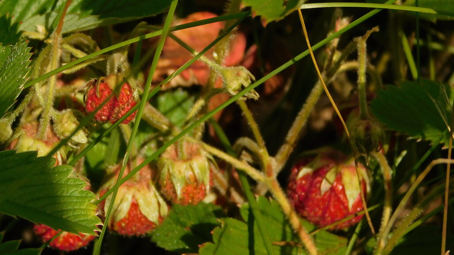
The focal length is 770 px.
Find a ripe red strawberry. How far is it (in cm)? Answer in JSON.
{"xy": [328, 189], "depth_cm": 15.8}
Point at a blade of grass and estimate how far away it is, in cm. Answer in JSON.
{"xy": [139, 111], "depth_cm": 13.4}
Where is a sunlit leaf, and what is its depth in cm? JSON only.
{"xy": [27, 190], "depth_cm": 13.0}
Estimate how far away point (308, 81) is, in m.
0.187
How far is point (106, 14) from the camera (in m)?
0.161
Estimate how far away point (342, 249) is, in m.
0.161
